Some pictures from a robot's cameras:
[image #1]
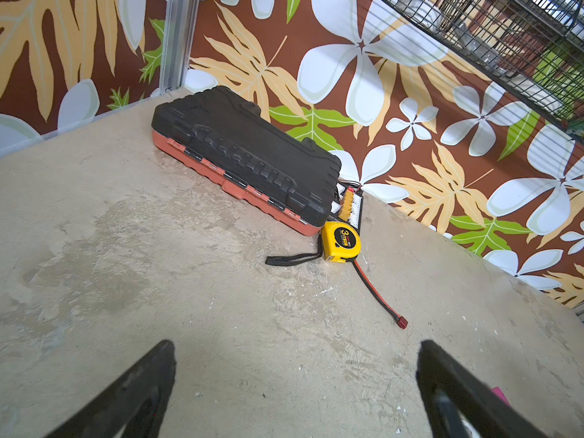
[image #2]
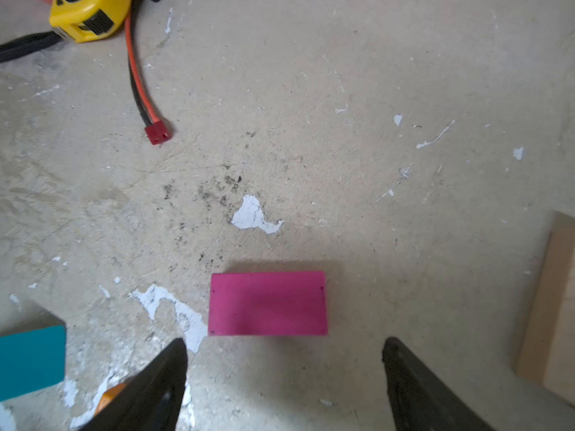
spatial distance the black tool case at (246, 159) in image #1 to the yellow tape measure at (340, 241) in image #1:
168 millimeters
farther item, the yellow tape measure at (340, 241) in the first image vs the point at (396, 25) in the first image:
The point at (396, 25) in the first image
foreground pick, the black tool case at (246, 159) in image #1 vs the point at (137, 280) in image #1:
The point at (137, 280) in image #1
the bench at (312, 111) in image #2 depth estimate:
165 millimeters
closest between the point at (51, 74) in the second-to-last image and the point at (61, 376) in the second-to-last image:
The point at (61, 376) in the second-to-last image
